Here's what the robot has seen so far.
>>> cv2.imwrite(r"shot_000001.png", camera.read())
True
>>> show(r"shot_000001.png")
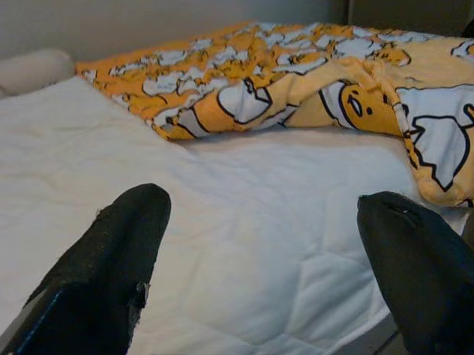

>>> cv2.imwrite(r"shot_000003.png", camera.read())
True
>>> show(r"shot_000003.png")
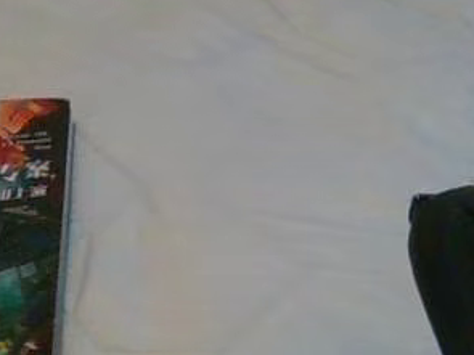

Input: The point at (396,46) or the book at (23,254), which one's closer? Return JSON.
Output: {"value": "book at (23,254)"}
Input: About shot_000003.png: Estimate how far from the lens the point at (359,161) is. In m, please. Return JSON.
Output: {"value_m": 0.428}
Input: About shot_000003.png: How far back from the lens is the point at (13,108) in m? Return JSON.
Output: {"value_m": 0.429}
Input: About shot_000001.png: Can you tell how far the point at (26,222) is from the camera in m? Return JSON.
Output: {"value_m": 0.474}
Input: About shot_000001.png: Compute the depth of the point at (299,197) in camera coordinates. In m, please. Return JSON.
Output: {"value_m": 0.439}
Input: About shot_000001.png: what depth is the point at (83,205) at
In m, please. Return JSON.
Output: {"value_m": 0.490}
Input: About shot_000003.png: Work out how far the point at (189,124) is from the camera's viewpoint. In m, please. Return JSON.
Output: {"value_m": 0.452}
